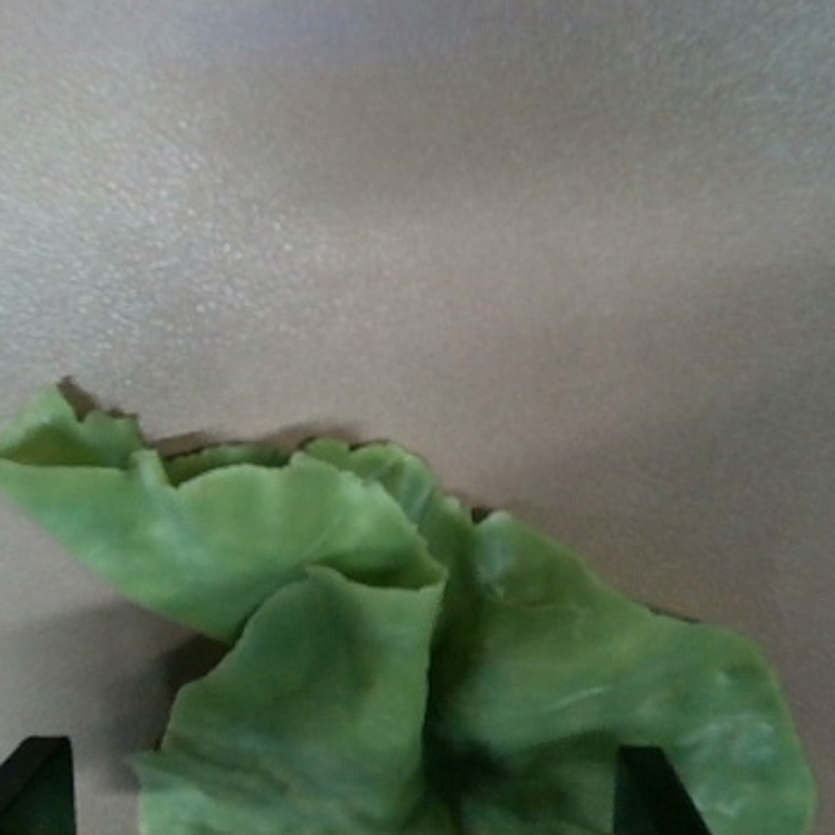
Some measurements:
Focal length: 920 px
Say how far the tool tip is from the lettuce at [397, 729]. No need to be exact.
3 cm.

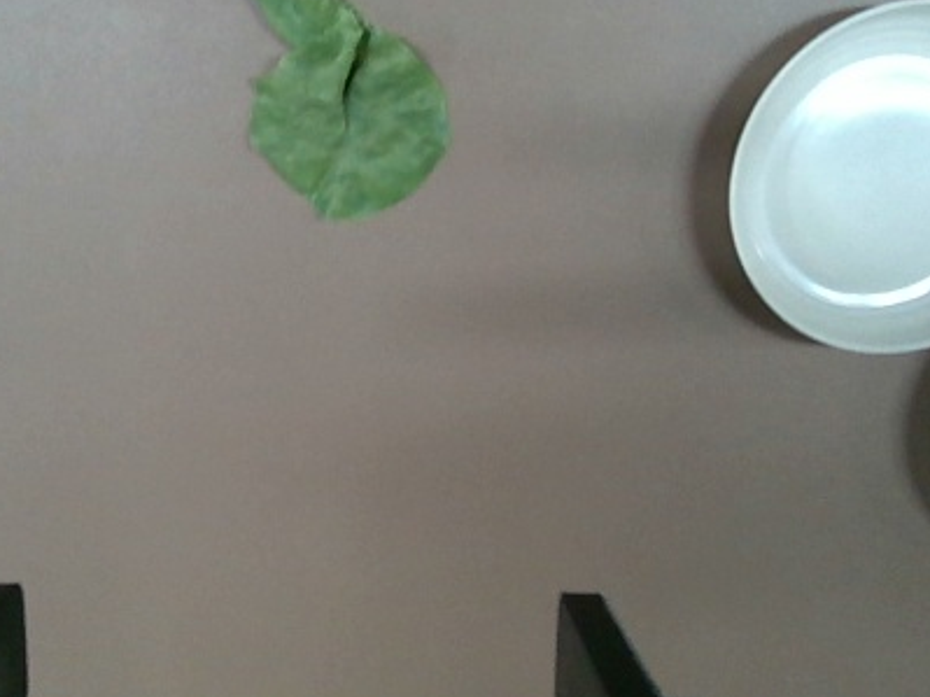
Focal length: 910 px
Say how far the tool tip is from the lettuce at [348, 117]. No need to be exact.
38 cm.

